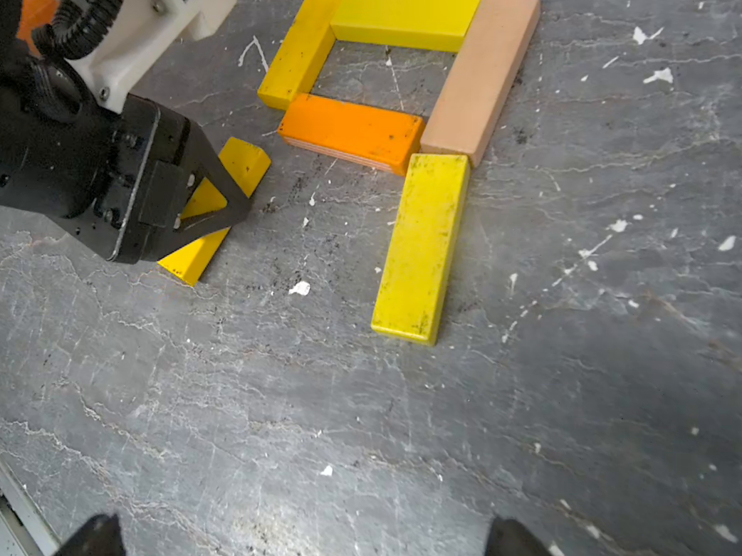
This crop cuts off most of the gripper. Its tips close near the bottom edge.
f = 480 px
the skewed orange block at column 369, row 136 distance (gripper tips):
8.4 inches
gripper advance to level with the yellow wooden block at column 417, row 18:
9.7 inches
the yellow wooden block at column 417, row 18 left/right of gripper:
right
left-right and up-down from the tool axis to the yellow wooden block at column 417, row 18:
right by 2.4 inches and up by 3.3 inches
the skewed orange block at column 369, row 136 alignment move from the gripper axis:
right by 1.2 inches and up by 1.1 inches
